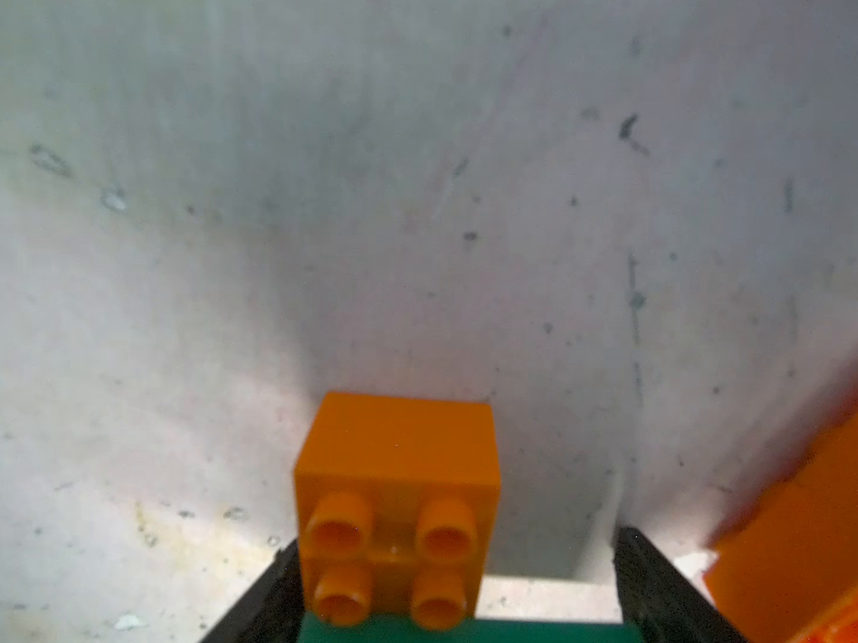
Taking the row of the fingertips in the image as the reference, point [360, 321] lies above it.
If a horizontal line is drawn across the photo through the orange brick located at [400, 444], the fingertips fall below it.
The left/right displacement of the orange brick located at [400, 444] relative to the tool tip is 0.4 inches to the left.
